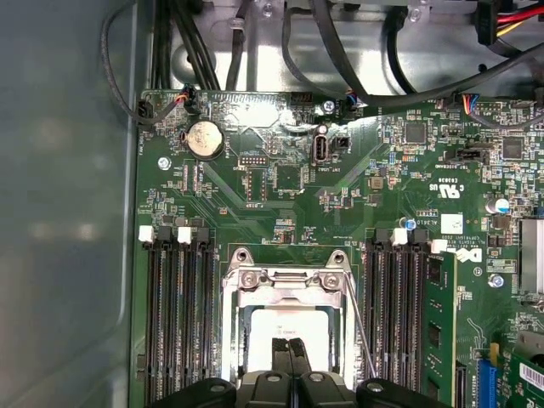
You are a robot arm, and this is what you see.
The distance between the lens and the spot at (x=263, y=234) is 195 millimetres.
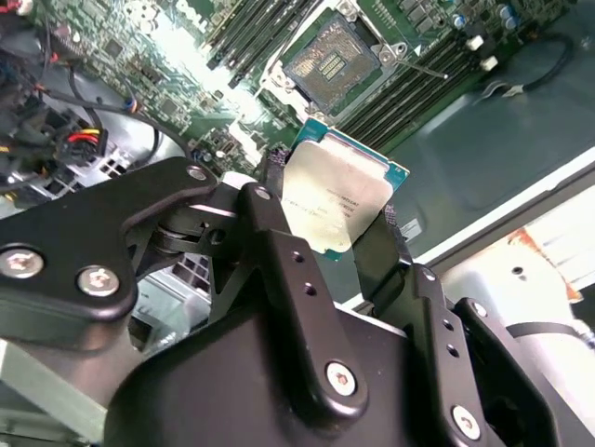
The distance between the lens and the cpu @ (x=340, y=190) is 144 millimetres.
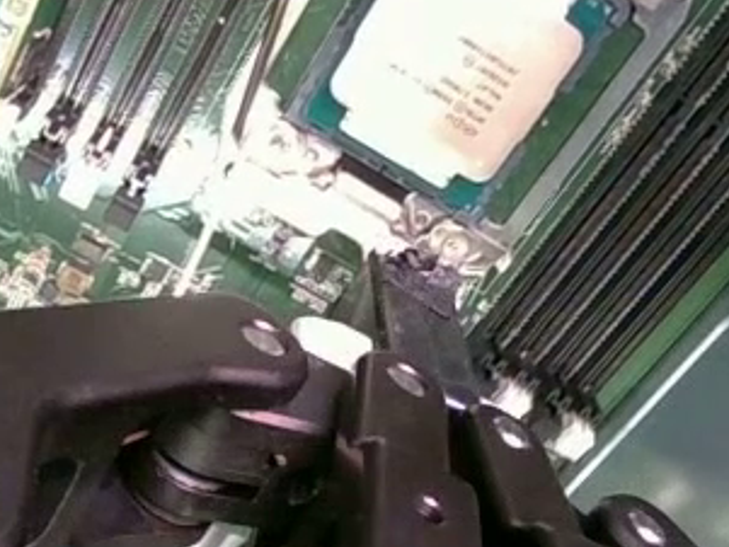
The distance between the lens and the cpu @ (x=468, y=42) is 207 millimetres.
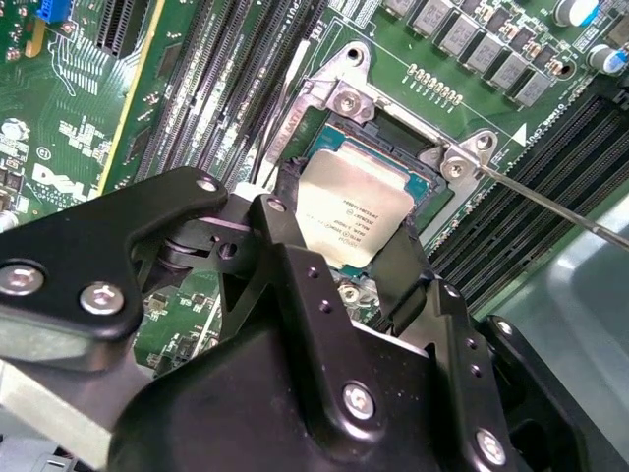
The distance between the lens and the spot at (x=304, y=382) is 65 millimetres.
